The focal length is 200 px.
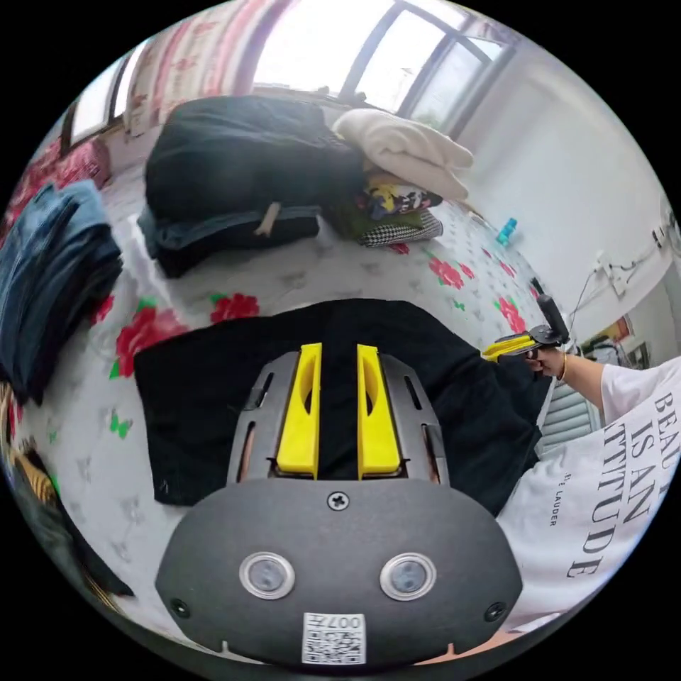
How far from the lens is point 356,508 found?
0.043m

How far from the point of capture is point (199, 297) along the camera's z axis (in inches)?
13.21

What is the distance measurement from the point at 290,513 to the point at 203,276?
1.581 ft

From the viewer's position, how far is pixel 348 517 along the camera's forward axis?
41 millimetres

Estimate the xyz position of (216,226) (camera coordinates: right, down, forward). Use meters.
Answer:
(-0.259, -0.239, 0.305)

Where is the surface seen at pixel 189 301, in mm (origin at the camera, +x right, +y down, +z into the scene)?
(-320, -92, 324)

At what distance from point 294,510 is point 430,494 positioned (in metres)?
0.039

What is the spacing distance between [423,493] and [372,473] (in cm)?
2.0

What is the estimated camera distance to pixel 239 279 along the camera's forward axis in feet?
1.263

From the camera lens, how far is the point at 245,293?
1.225 feet

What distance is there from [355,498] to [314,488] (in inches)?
0.46

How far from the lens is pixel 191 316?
1.026 ft

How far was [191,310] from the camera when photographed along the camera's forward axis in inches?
12.51

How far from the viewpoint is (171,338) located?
0.886 feet

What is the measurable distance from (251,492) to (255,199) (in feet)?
1.537

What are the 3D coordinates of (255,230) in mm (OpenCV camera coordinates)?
(-204, -260, 379)

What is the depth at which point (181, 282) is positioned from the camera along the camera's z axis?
33.5cm
